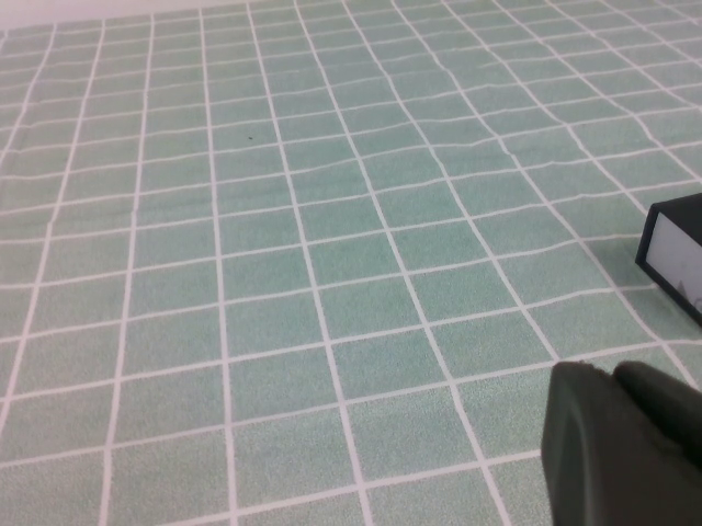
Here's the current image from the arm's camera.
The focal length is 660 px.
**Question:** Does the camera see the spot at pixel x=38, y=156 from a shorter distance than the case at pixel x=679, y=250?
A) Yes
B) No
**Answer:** B) No

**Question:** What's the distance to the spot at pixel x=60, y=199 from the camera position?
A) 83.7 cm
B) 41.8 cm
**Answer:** B) 41.8 cm

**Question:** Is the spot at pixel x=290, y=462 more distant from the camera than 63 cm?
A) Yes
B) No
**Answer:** B) No

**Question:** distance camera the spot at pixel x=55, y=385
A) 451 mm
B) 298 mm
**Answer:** B) 298 mm

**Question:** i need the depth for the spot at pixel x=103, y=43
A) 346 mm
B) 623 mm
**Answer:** B) 623 mm

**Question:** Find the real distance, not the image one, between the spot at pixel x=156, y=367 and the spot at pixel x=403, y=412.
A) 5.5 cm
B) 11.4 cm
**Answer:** B) 11.4 cm

